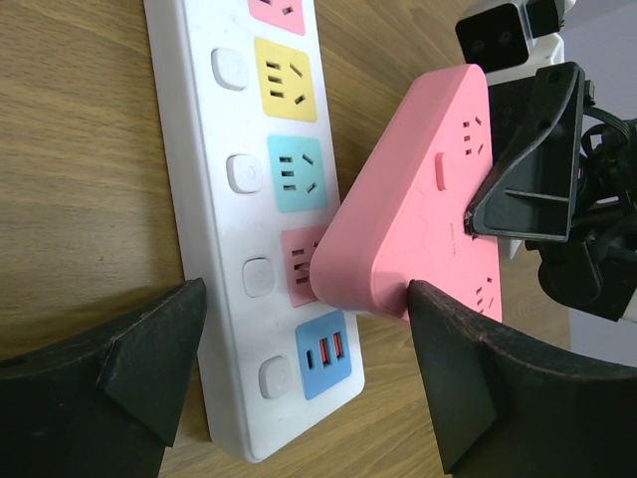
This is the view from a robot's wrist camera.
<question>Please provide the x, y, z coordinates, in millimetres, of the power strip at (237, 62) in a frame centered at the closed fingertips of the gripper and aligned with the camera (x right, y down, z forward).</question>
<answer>-28, -89, 6</answer>
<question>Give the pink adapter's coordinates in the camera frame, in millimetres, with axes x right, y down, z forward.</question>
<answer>27, -4, 144</answer>
